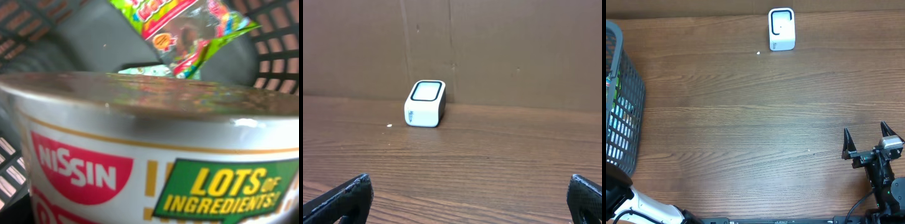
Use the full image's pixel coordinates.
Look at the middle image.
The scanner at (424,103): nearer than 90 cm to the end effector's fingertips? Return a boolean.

True

